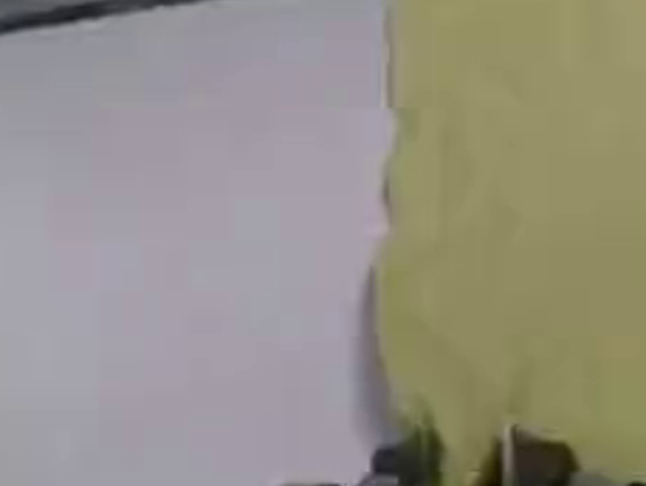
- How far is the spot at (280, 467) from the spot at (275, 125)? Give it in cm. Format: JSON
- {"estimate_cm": 21.9}
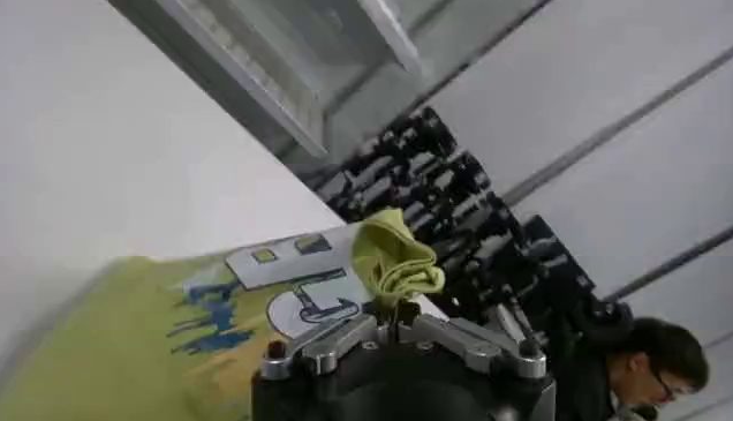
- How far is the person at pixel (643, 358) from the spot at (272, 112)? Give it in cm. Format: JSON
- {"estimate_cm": 119.2}
